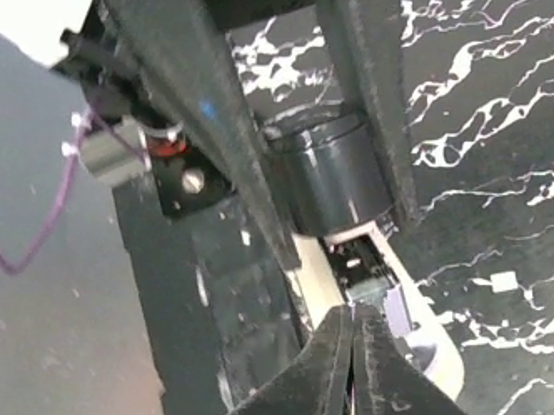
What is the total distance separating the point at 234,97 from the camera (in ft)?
0.507

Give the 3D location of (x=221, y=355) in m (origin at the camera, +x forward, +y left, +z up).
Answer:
(0.507, 0.042, -0.114)

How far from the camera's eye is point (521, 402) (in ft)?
1.355

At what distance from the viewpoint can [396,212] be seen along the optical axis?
0.560ft

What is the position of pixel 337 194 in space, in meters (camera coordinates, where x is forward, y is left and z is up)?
(0.148, -0.014, 0.003)

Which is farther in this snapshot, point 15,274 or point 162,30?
point 15,274

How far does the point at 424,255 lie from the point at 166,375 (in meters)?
0.222

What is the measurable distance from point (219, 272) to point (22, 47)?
0.213m

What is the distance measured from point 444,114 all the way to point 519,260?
130mm

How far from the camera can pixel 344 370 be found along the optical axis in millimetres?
102

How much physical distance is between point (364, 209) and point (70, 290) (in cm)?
47.8

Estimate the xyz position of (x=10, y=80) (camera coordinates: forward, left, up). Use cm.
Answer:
(68.9, 26.1, 12.5)

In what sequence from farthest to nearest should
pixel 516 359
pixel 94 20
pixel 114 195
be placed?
pixel 114 195, pixel 94 20, pixel 516 359

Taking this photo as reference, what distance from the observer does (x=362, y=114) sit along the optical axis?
15.4 centimetres

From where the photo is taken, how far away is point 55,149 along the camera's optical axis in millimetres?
637

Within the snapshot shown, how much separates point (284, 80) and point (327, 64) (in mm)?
40

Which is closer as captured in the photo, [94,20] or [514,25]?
[94,20]

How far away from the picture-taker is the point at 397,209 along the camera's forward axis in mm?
168

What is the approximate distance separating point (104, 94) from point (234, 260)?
158 mm

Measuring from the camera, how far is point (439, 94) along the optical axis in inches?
19.97

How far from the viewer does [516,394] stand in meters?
0.416

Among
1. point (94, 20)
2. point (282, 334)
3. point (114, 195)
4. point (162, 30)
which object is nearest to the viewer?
point (162, 30)
